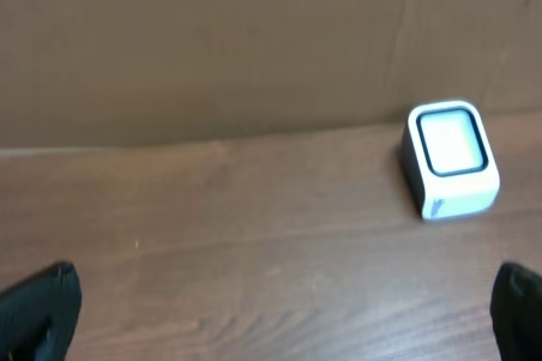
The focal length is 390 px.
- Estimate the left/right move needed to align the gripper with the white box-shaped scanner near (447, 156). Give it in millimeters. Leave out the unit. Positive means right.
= 199
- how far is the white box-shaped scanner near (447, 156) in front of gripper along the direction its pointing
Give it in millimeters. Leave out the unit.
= 338
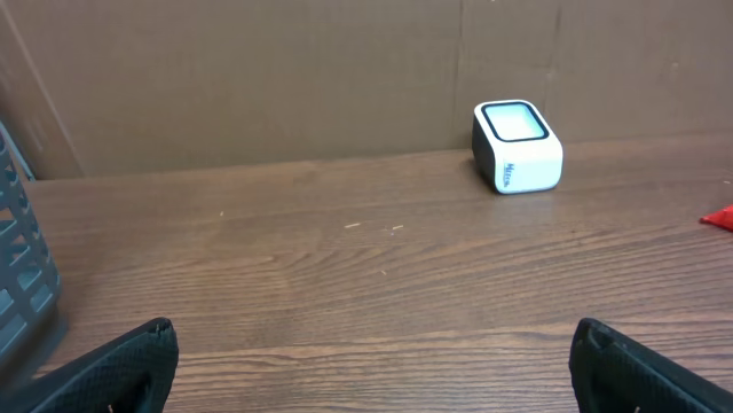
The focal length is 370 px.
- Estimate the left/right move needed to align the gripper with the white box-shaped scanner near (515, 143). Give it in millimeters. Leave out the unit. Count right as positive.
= 186
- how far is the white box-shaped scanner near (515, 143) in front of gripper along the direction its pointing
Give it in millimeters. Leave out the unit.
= 386
